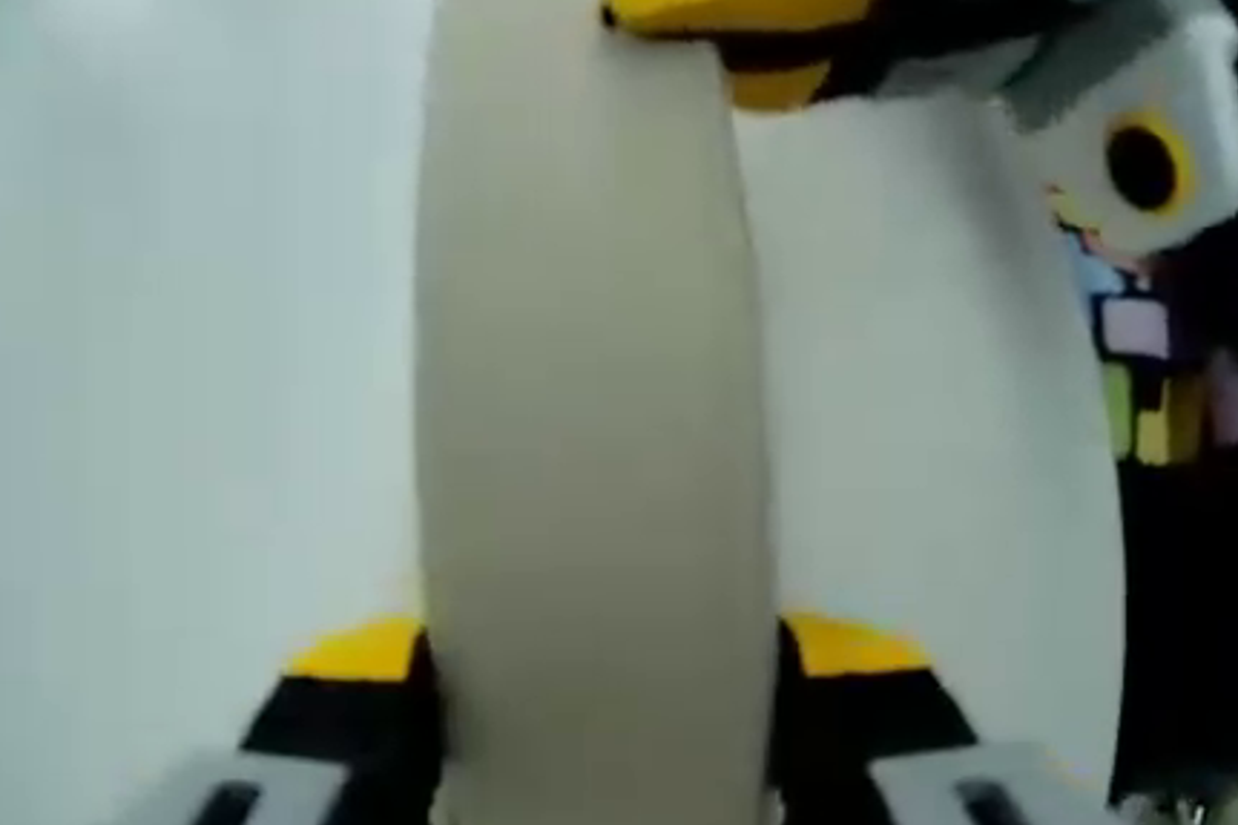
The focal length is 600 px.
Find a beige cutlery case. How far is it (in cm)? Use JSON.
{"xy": [593, 395], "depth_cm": 8.7}
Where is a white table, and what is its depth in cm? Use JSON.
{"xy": [104, 395], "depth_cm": 12.5}
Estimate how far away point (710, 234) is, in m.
0.09
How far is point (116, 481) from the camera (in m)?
0.12
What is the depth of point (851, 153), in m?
0.19
